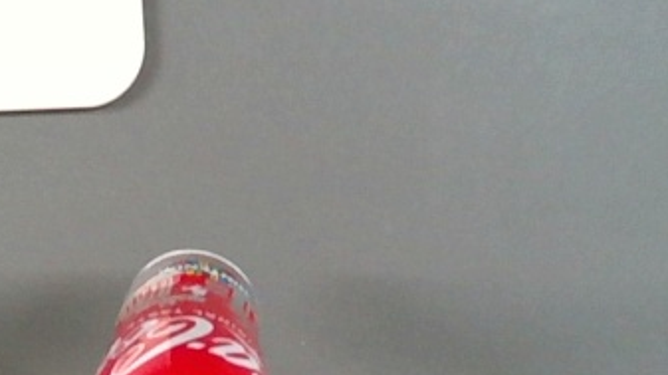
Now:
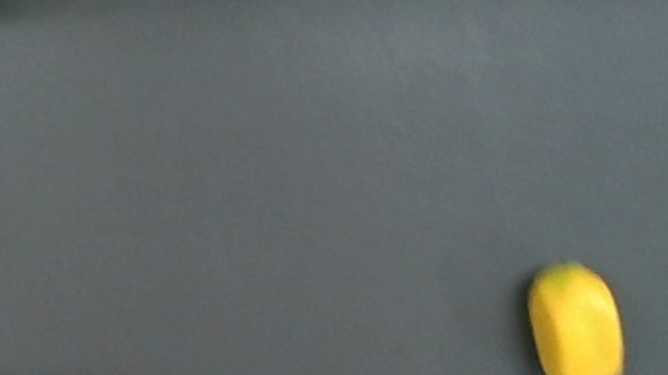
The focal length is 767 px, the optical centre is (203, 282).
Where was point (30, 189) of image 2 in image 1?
[229, 10]
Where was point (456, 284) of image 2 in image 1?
out of view
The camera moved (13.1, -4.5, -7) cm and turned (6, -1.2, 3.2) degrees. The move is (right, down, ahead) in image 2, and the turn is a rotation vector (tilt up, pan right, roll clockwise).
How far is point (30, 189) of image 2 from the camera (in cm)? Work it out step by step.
Match in image 1: (229, 10)
Lens distortion: small
Corrected for the turn = (229, 10) rotated by (-6, 1.2, -3.2) degrees = (231, 96)
Shift in x = 231 − 30 = 201 px
Pixels from centre = 231 − 203 = 28 px
Depth = (focal length × move right − pixels from centre × move ahead) / shift = (767 × 13.1 − 28 × (-7)) / 201 = (10047.7 − (-196)) / 201 = 10243.7 / 201 = 51.0 cm
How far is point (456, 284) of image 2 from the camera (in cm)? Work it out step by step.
Match in image 1: out of view, so can't triangulate
Estimated depth ≈ 51.0 cm
